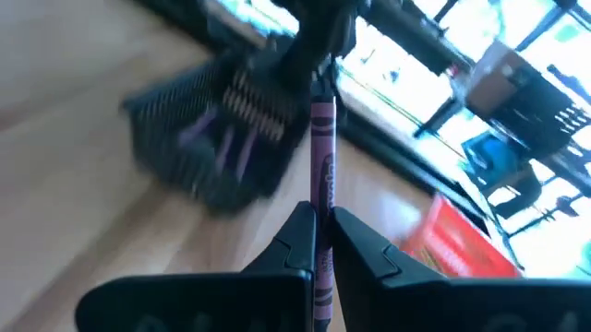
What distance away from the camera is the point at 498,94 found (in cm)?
181.9

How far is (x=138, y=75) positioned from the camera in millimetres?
292

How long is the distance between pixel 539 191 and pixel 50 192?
10.100 ft

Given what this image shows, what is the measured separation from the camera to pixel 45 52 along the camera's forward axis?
0.817 feet

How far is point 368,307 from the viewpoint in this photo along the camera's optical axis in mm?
64

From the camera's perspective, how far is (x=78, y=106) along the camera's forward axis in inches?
9.09

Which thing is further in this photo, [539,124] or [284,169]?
[539,124]

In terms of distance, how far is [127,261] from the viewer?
17.7cm

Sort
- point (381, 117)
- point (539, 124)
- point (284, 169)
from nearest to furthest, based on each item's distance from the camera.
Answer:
point (284, 169)
point (381, 117)
point (539, 124)

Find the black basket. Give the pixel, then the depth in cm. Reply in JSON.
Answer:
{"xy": [208, 138], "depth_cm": 27.7}

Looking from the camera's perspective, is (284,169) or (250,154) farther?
(250,154)

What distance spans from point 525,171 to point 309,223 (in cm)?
267.3

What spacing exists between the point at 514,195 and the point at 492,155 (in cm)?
36.7

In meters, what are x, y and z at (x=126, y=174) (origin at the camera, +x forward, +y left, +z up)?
(0.214, 0.126, -0.006)

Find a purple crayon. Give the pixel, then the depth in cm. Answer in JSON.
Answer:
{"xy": [323, 158], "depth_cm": 10.0}

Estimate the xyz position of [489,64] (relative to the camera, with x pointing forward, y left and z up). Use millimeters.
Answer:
(1814, -1145, 623)

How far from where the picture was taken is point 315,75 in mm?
397

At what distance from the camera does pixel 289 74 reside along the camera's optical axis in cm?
39.2

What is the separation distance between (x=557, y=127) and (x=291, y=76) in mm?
2112
